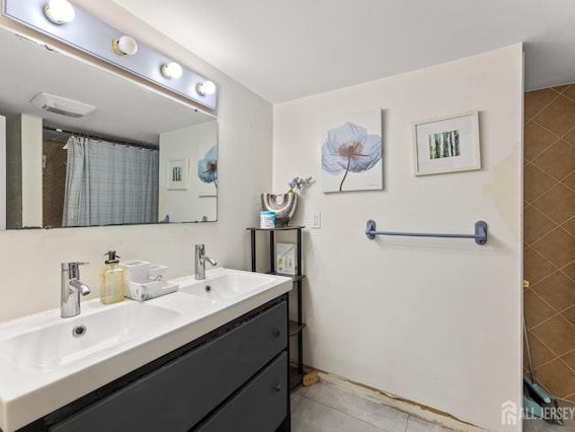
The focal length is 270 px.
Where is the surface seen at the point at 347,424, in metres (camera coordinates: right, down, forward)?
(0.36, 1.26, 1.66)

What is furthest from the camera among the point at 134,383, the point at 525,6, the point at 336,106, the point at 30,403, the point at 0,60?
the point at 336,106

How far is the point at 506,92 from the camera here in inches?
59.5

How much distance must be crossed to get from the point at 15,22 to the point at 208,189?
3.32ft

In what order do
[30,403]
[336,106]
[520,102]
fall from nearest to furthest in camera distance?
[30,403], [520,102], [336,106]

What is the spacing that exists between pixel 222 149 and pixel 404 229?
129cm

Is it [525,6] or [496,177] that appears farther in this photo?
[496,177]

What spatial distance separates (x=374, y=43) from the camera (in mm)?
1492

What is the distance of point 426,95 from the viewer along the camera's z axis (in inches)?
67.6

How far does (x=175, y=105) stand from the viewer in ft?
4.93

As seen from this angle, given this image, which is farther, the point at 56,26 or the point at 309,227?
the point at 309,227

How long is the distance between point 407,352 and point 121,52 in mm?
2263

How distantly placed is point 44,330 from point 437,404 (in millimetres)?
2043

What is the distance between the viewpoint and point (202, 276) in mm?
1510

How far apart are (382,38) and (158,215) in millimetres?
1490

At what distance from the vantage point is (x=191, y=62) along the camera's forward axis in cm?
159

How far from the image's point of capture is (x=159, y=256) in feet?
4.66

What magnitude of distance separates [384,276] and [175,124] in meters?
1.59

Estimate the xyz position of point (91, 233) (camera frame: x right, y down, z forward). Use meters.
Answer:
(-0.83, 0.08, 1.15)

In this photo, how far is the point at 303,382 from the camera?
6.62 ft

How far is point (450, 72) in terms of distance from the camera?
65.0 inches

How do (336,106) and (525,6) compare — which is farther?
(336,106)

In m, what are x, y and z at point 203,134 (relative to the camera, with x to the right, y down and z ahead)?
(-0.51, -0.50, 1.67)
